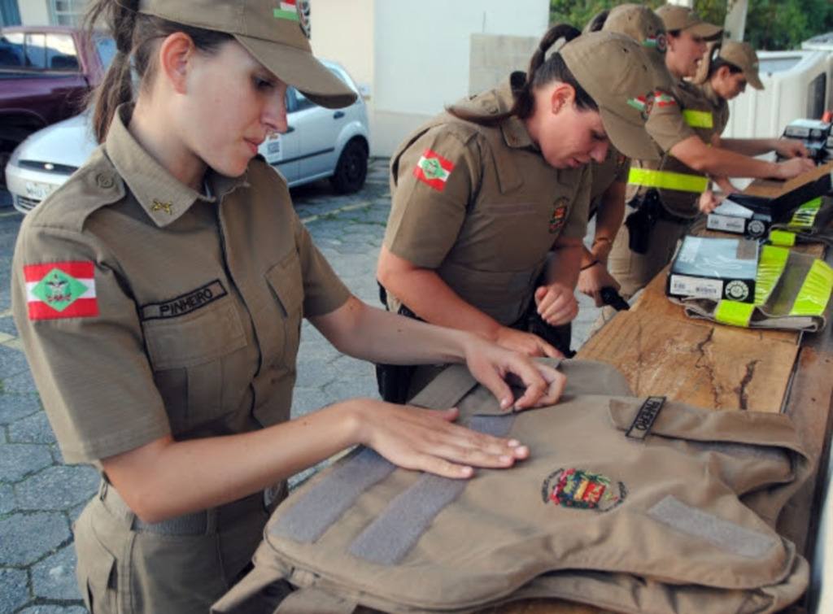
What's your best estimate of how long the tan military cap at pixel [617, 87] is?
~0.25m.

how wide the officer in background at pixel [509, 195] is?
~0.39m.

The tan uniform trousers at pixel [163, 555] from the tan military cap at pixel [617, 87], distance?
~1.15m.

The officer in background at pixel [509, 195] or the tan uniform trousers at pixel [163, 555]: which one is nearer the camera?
The tan uniform trousers.

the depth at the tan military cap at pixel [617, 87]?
~2.19m.

